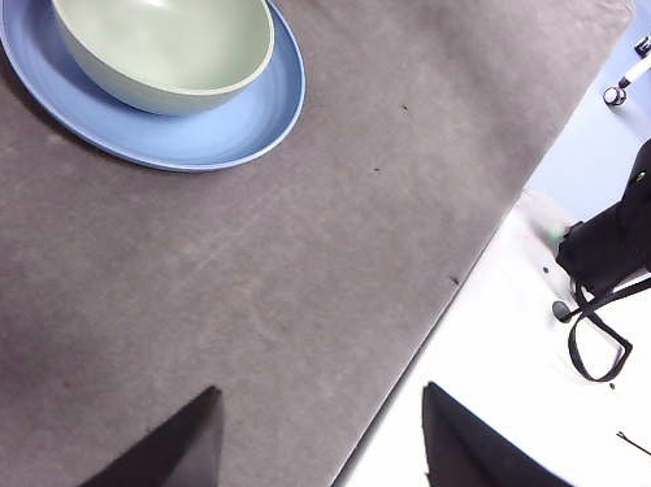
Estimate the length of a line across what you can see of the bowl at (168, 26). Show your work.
Actual size ≈ 13.5 cm
Edge pixels: (60, 31), (273, 31)
Apparent size = 273 - 60 = 213 px
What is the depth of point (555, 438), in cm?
43.5
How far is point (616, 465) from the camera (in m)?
0.450
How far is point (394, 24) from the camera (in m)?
0.555
